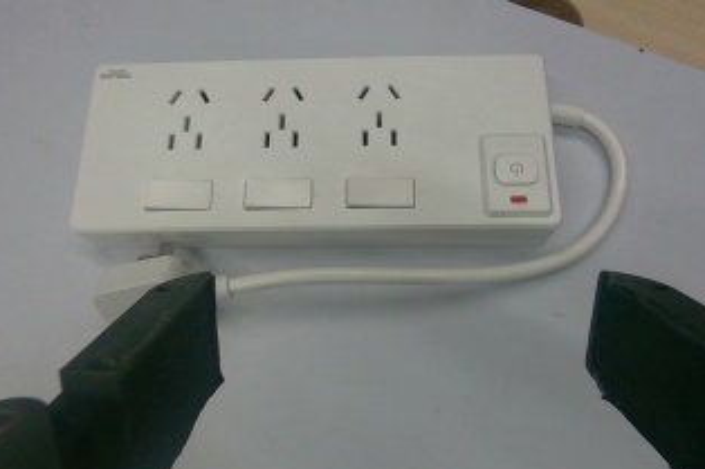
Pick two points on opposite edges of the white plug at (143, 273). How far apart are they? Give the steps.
True span ≈ 3.6 cm
Opposite edges: (95, 304), (174, 254)
Span in pixels = √((174 - 95)² + (304 - 254)²) = 93 px
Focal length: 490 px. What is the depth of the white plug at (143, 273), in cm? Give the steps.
Depth = focal length × true span / span in pixels = 490 × 3.6 / 93 = 19.0 cm
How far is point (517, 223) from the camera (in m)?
0.204
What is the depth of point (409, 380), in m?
0.212
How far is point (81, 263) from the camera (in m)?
0.233
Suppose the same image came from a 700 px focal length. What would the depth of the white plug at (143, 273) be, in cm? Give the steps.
Depth = focal length × true span / span in pixels = 700 × 3.6 / 93 = 27.1 cm
